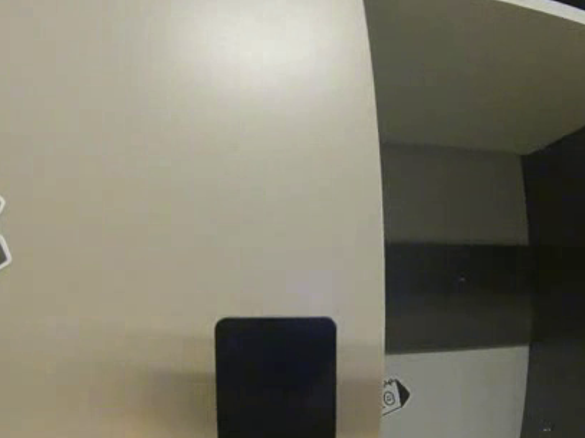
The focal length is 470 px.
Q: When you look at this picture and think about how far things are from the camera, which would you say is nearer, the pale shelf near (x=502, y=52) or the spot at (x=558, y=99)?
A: The pale shelf near (x=502, y=52).
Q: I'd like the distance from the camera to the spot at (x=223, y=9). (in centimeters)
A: 15.1 cm.
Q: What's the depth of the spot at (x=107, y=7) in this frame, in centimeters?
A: 15.2 cm.
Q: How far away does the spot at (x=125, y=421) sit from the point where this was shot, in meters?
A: 0.127 m.
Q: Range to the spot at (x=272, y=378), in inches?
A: 4.5 in.
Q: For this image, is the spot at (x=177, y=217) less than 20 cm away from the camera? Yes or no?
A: Yes.
